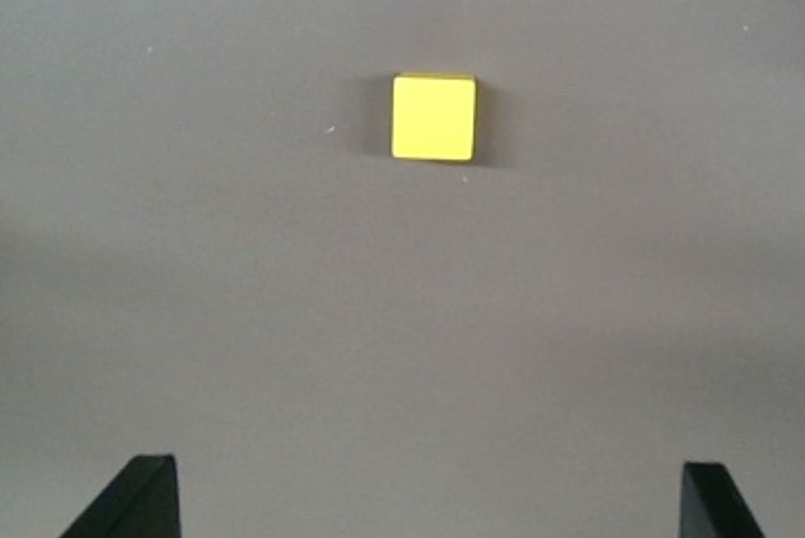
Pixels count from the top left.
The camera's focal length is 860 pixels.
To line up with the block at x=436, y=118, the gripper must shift left.
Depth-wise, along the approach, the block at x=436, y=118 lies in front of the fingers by three hundred seventy-one millimetres.
